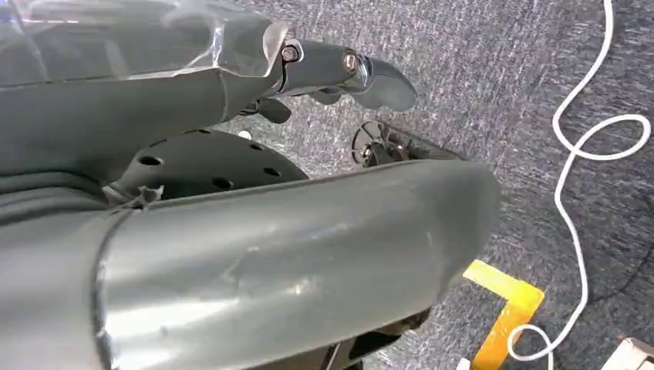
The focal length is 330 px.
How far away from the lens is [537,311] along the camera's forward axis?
24.01 inches

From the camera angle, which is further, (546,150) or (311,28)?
(311,28)

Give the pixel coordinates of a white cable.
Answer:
(587, 154)

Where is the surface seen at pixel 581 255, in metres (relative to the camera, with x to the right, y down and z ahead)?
(0.424, 0.117, 0.557)

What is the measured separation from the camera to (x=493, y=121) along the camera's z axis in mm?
585

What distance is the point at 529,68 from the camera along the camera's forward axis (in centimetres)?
54.4

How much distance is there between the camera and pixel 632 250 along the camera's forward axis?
1.717 ft

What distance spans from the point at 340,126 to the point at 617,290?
58.5 centimetres

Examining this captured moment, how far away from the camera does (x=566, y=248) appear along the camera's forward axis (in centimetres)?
56.7

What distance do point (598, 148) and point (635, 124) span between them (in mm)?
54

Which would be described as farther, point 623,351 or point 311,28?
point 311,28

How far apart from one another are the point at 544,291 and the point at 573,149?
0.853 feet

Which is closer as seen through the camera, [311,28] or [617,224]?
[617,224]

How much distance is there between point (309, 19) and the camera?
731 millimetres

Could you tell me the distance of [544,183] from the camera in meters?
0.56

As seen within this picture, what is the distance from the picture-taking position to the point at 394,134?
0.67 meters

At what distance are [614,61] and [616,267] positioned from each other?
32.8 centimetres

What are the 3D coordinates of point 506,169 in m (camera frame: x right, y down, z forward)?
(0.312, -0.032, 0.591)
